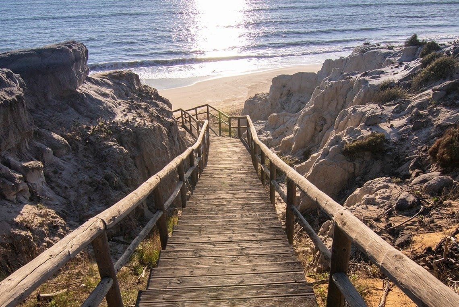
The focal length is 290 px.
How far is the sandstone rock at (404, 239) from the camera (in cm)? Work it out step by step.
Edges: (395, 240), (411, 240)
True size ≈ 23.0 cm
Size in pixels = 411 - 395 = 16 px
Distance = focal length × true size / size in pixels = 290 × 23.0 / 16 = 416.9 cm
